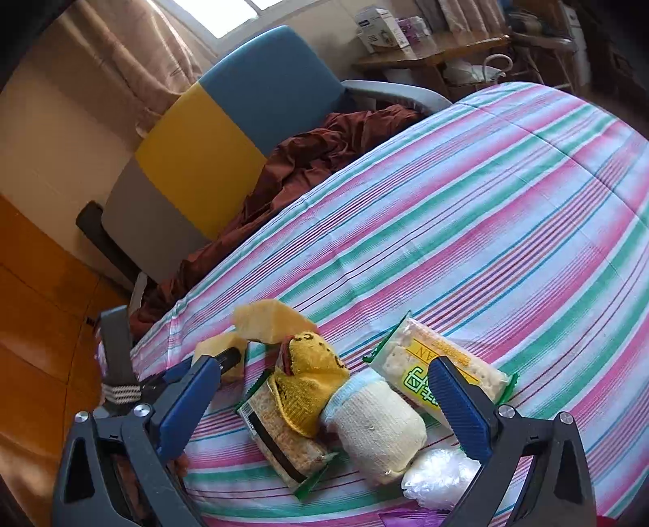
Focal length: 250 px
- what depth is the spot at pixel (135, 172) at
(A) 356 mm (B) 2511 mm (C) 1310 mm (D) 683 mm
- D
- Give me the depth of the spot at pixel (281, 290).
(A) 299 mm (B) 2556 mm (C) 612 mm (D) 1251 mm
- A
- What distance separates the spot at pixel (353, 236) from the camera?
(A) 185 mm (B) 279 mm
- B
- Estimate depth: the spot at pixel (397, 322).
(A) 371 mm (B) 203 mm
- B
